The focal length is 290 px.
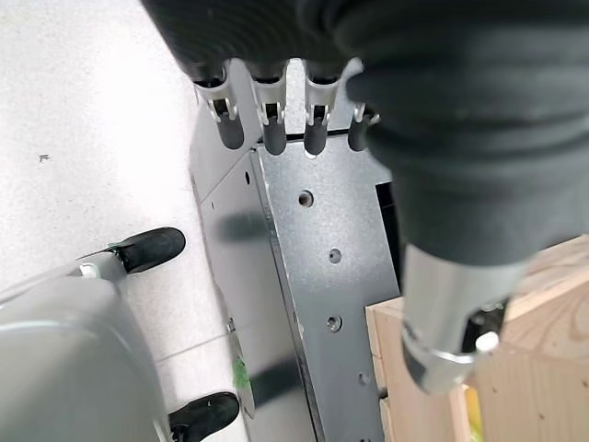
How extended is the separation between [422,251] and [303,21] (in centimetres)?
5.9

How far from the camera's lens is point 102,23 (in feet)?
1.941

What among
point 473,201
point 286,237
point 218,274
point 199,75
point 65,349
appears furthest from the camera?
point 218,274

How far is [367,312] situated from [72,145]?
2.133 feet

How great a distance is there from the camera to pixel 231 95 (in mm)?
138

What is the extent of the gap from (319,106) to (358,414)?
0.270 metres

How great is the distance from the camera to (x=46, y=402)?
6.15 inches

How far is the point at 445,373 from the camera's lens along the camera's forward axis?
8.0cm

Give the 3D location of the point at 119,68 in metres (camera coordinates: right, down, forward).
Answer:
(-0.377, -0.350, 0.598)

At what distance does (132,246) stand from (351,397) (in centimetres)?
46.5

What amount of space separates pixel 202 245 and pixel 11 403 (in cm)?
50.3

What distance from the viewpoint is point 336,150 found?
0.268 metres

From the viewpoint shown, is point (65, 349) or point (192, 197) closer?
point (65, 349)

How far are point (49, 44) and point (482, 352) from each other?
0.844 m

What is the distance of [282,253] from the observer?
253 millimetres

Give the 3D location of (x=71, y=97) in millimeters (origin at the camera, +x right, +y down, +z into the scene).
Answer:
(-459, -281, 575)

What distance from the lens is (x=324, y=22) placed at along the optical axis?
0.199 ft

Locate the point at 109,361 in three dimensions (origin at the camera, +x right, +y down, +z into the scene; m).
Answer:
(-0.141, 0.091, 0.213)

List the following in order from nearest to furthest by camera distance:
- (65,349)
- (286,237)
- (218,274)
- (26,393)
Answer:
(26,393) → (65,349) → (286,237) → (218,274)

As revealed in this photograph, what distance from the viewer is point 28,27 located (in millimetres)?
556

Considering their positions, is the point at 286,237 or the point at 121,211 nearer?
the point at 286,237

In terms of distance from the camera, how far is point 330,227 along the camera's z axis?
0.265 metres
